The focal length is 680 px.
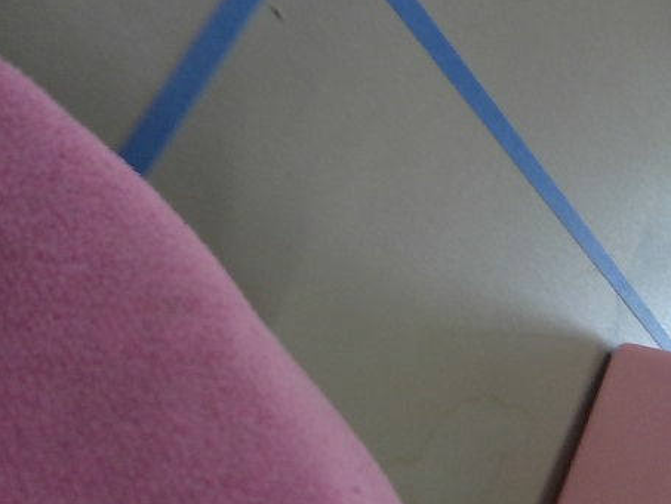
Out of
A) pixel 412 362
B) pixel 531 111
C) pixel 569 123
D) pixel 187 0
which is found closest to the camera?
pixel 187 0

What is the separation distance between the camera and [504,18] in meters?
0.267

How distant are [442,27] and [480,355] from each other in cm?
14.0

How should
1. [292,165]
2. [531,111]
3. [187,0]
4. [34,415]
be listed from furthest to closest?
[531,111], [292,165], [187,0], [34,415]

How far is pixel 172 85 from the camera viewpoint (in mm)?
181

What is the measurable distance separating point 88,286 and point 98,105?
0.176 ft

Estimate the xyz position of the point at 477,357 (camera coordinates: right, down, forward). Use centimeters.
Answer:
(6.1, 4.5, 29.8)

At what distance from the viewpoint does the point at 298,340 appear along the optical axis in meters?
0.228

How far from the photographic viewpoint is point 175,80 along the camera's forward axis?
0.181 meters

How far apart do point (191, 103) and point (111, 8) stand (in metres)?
0.032

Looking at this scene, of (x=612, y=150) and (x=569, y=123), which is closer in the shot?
(x=569, y=123)

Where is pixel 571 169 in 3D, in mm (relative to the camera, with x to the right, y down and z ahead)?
(111, -39, 320)

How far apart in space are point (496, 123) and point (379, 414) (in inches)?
4.88

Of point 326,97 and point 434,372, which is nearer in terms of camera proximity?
point 326,97

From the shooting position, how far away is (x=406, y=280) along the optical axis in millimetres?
258

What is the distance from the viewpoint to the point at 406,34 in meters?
0.233

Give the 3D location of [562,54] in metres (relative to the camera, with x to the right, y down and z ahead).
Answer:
(0.101, -0.088, 0.298)

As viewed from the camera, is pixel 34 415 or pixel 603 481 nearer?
pixel 34 415

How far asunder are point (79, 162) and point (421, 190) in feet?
0.461

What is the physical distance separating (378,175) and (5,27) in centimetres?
12.6

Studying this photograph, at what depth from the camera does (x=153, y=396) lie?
140mm

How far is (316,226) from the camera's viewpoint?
0.732 feet

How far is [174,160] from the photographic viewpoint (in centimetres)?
18.5
